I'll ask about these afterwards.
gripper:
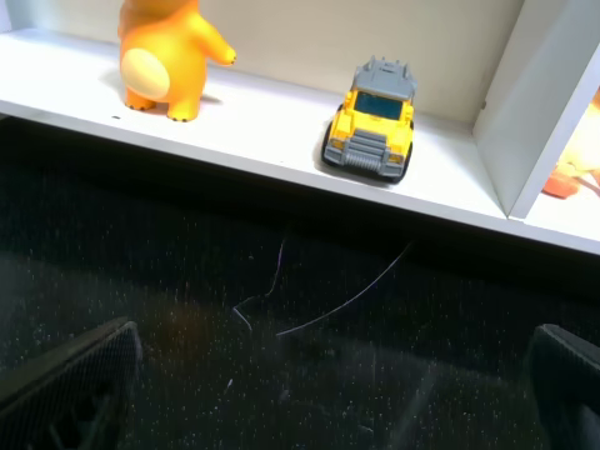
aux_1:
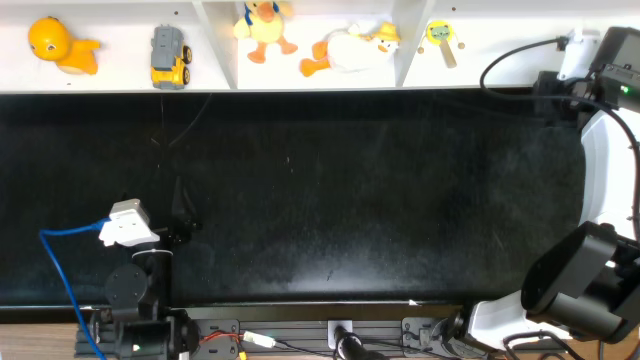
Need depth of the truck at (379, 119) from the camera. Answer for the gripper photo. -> 27.6 cm
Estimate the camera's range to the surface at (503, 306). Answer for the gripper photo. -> 34.9 cm
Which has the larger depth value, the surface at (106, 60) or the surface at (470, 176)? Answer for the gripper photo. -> the surface at (106, 60)
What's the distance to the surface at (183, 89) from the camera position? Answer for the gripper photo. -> 31.4 cm
